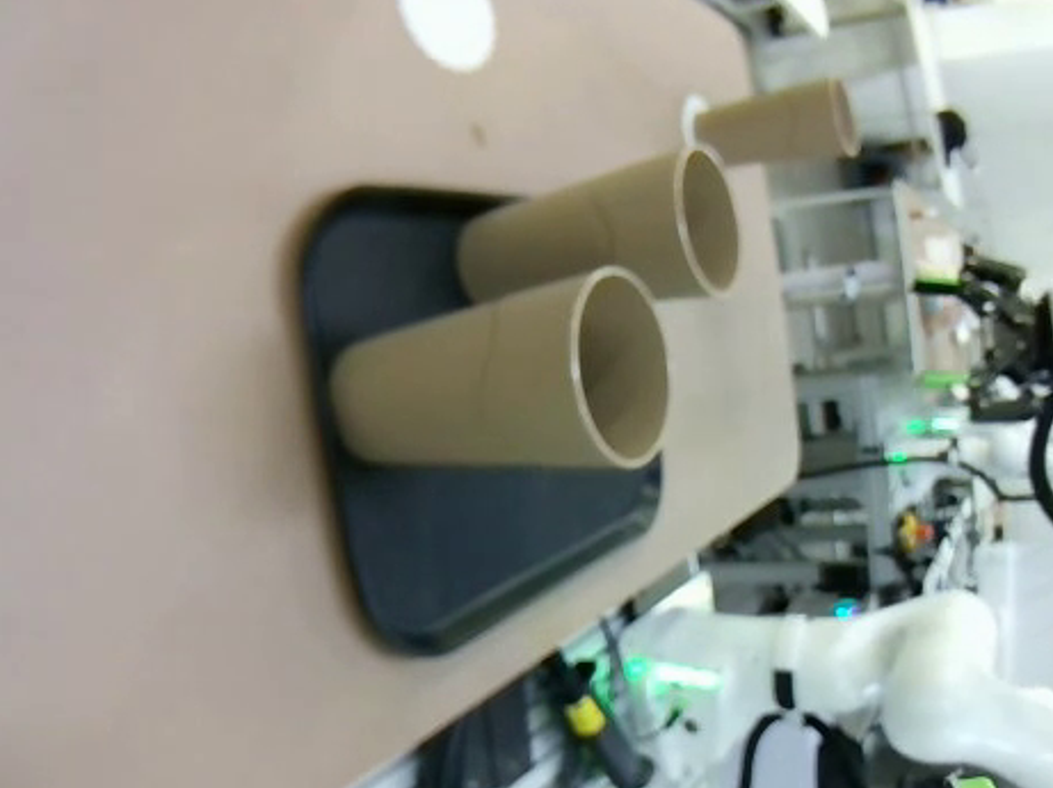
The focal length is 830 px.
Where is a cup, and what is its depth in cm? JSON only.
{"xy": [547, 373], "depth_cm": 32.0}
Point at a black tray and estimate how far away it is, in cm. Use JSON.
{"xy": [451, 544], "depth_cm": 48.3}
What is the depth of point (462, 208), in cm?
48.5
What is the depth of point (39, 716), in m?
0.258
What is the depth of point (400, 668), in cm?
44.4
